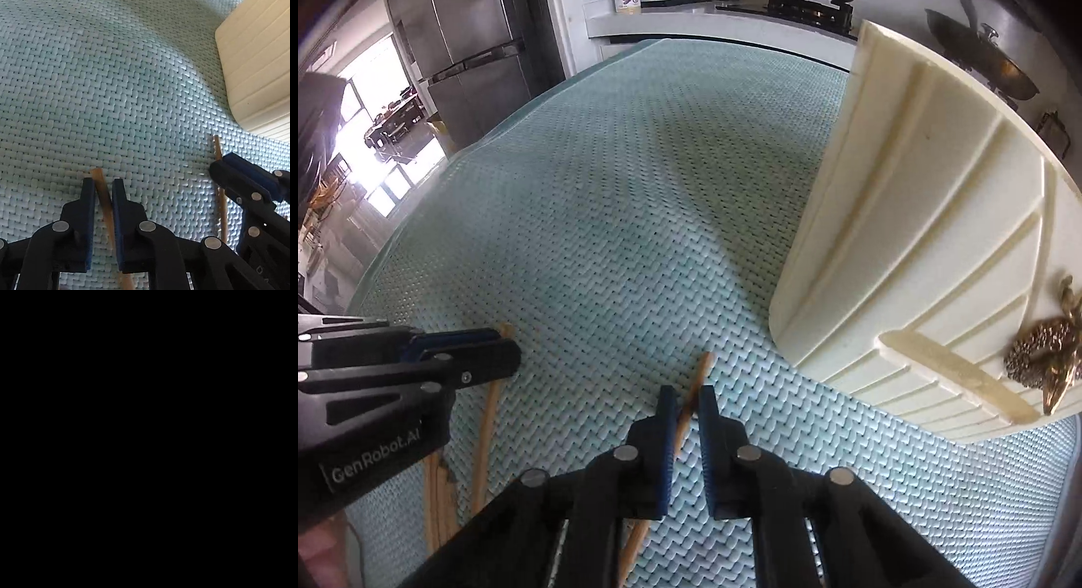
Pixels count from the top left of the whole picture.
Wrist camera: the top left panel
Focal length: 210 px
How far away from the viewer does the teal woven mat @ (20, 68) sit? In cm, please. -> 11.4 centimeters
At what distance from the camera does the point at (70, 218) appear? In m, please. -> 0.084 meters
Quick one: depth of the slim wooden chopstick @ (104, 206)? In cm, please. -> 11.6 centimeters
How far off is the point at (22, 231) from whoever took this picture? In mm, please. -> 97 millimeters
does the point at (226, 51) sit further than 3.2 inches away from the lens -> yes
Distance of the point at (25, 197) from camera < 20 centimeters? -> yes
